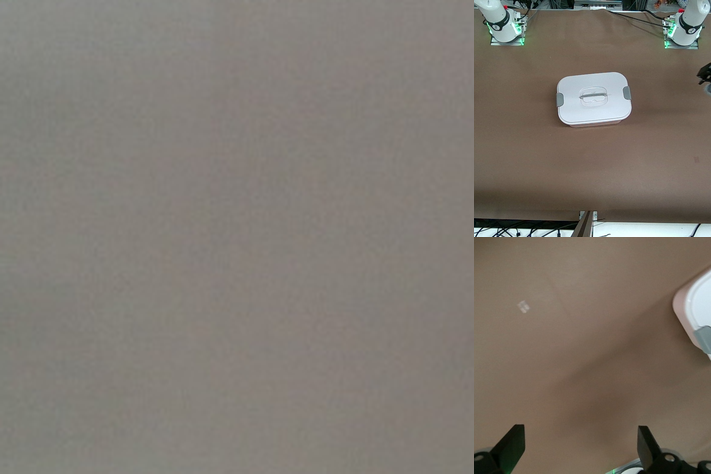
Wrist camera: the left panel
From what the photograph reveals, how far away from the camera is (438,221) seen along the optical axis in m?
0.56

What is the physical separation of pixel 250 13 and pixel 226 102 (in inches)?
2.13

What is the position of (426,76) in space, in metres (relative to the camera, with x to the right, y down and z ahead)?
(0.110, -0.093, 0.532)

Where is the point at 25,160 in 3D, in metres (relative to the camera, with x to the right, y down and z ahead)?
(-0.125, -0.046, 0.584)

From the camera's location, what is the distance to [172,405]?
616 millimetres

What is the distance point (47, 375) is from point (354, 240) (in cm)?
21.7

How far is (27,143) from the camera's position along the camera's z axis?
0.58 meters

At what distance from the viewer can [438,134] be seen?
540 mm

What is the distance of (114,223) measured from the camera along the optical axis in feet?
1.93

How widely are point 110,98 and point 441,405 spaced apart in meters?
0.28

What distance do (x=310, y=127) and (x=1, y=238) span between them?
204 mm

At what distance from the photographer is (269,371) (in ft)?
1.97

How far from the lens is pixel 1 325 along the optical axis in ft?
2.03

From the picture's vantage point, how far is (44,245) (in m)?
0.60

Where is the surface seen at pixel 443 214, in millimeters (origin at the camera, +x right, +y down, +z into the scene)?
(125, -14, 553)

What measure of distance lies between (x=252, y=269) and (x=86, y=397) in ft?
0.46

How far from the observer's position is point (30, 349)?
0.62 meters
